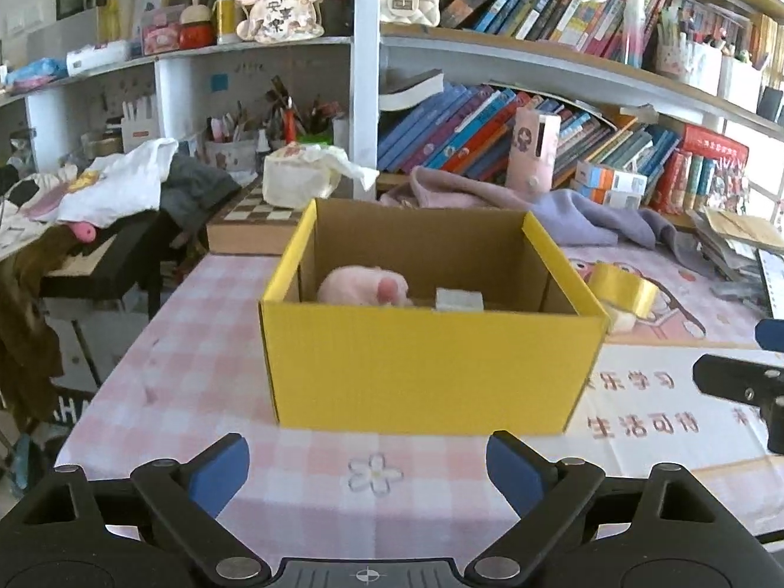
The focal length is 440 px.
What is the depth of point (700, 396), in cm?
37.7
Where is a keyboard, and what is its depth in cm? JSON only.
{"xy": [124, 253], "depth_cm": 56.6}
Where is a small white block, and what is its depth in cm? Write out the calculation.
Pixel: (459, 300)
Opposite edges: (435, 299), (483, 301)
Apparent size = √((483 − 435)² + (301 − 299)²) = 48 px
True size ≈ 5.1 cm
Distance from the camera = focal length × true size ÷ apparent size = 440 × 5.1 ÷ 48 = 46.8 cm
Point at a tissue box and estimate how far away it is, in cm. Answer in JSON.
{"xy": [298, 178], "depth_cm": 57.7}
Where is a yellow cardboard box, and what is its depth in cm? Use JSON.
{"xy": [428, 374], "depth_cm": 30.3}
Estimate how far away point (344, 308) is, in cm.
27.4
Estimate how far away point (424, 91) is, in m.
0.680
